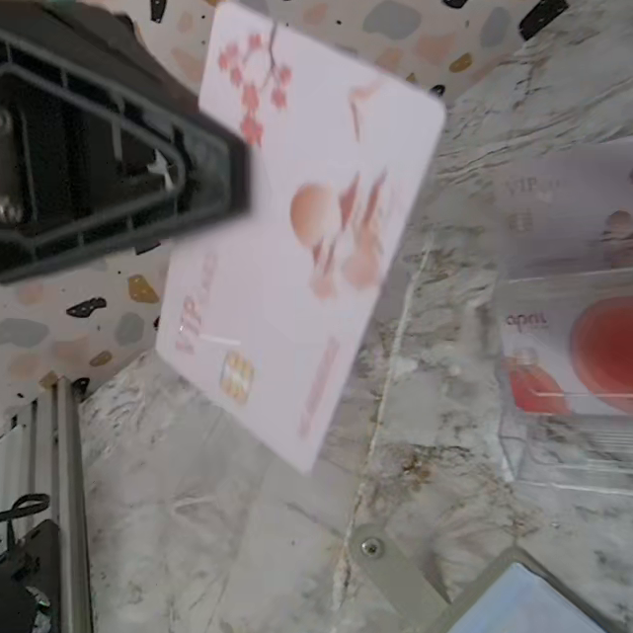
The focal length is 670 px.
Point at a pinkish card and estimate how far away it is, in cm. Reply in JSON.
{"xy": [325, 232], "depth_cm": 13.5}
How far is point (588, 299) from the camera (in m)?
0.310
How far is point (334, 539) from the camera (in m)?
0.397
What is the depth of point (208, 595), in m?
0.425
